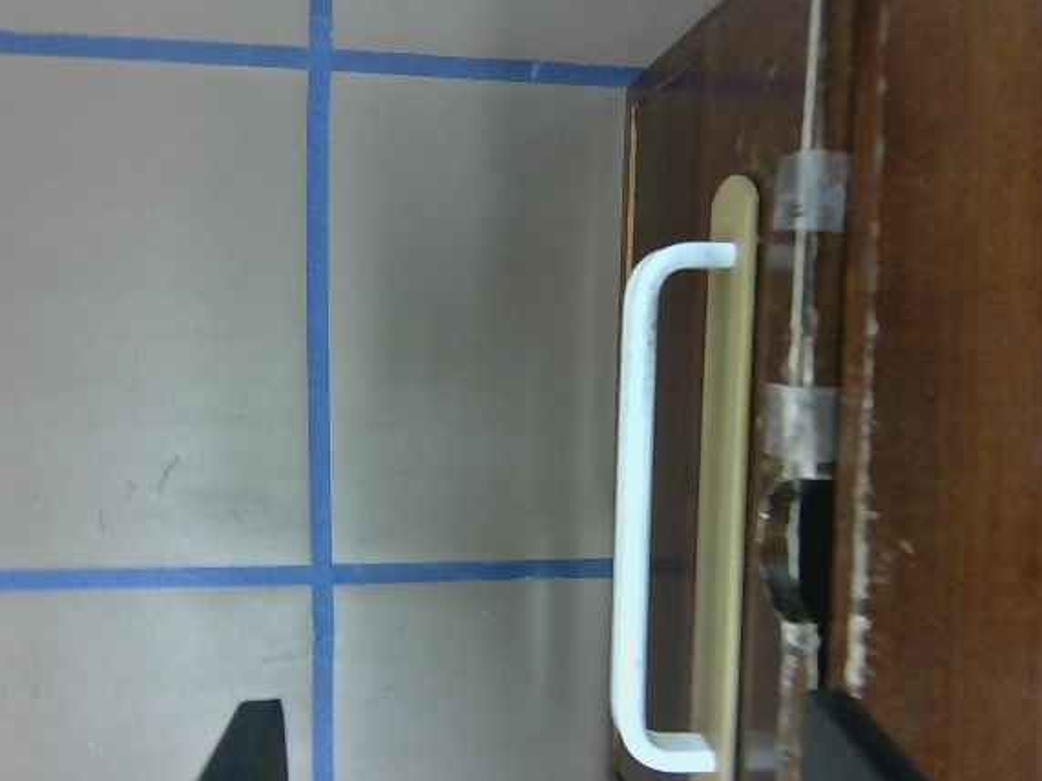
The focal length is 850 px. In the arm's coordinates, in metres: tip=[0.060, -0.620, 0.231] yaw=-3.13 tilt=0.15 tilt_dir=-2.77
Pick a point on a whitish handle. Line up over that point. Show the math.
Whitish handle: at (632, 519)
Going straight down, the gripper lands at: (428, 500)
Error right in the image ≈ 0.050 m
Error up in the image ≈ 0.017 m, ignoring height (the point only appears below the landing spot because of the viewpoint)
Image right, in the arm's axes = (cos(yaw), sin(yaw)) = (cos(-3.13), sin(-3.13)) = (-1.000, -0.012)
Image up, in the arm's axes = (-sin(yaw), cos(yaw)) = (0.012, -1.000)
Move = error right · image right + error up · image up = 0.050 · (-1.000, -0.012) + 0.017 · (0.012, -1.000) = (-0.050, -0.018) m
New position = tip + move = (0.060, -0.620) + (-0.050, -0.018) = (0.010, -0.638) m
Length of the move = √((-0.050)² + (-0.018)²) = 0.053 m
Lined up before the move (within 0.02 m)? 0.053 ≥ 0.02, so no
